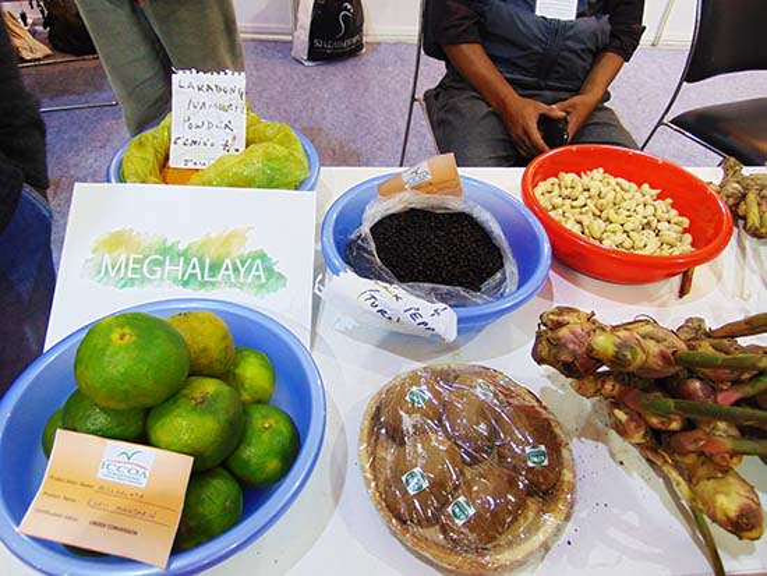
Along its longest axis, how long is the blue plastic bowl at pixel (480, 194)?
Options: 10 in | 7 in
10 in
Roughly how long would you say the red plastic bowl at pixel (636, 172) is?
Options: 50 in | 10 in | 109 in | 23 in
10 in
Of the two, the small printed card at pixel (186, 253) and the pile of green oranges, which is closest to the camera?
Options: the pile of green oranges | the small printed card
the pile of green oranges
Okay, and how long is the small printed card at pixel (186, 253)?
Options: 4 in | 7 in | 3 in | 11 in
11 in
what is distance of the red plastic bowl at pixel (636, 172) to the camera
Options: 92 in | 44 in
44 in
